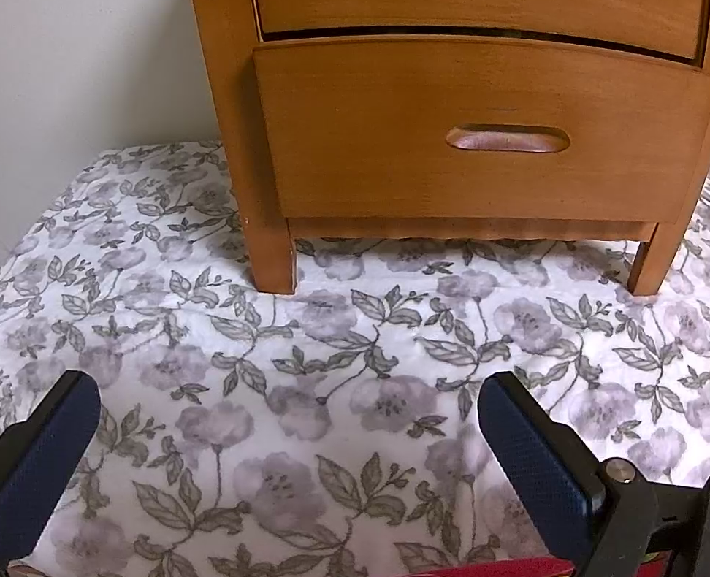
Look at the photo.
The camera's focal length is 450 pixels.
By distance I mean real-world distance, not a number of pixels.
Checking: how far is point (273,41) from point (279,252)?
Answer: 8.3 in
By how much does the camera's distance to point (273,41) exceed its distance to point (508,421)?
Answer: 8.1 in
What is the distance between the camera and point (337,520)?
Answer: 12.5 in
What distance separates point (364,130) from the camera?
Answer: 12.9 in
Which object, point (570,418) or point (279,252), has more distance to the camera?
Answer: point (279,252)
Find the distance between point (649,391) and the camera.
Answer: 14.7 in
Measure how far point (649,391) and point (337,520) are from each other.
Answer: 12.6 in
